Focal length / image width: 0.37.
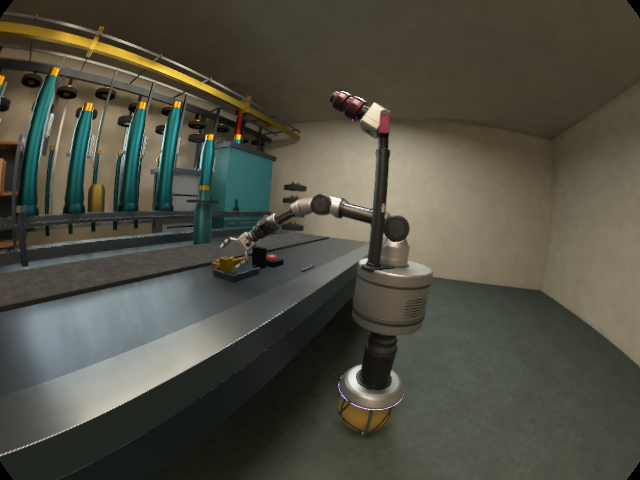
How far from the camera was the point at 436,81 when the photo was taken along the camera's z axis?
2.910 m

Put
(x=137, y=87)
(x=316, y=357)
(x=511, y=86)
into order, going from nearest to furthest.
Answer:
(x=316, y=357) → (x=511, y=86) → (x=137, y=87)

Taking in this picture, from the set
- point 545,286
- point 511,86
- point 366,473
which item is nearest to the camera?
point 366,473

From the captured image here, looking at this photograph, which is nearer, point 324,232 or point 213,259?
point 213,259

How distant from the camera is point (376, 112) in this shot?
0.806 metres

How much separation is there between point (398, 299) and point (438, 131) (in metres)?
5.132

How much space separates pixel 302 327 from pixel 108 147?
4.212 m

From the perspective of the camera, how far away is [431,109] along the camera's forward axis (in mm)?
3975

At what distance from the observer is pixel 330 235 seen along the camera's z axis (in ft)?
18.946

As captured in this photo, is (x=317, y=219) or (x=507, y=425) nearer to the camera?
(x=507, y=425)

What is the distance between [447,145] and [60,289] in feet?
19.874

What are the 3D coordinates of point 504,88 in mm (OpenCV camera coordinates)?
(2988, -2453, 2391)

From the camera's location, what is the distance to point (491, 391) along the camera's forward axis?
1238mm

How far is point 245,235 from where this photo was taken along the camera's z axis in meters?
1.163

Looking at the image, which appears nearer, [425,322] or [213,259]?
[213,259]

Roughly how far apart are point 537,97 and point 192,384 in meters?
5.037

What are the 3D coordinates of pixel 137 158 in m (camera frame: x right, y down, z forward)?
(-2.377, -1.062, 2.281)

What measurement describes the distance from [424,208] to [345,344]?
150.48 inches

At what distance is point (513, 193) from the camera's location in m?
3.924

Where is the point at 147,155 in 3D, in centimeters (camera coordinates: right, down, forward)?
(-313.4, -153.5, 326.9)

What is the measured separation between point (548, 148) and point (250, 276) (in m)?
6.594

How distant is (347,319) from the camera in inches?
104.86

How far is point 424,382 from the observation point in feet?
4.919
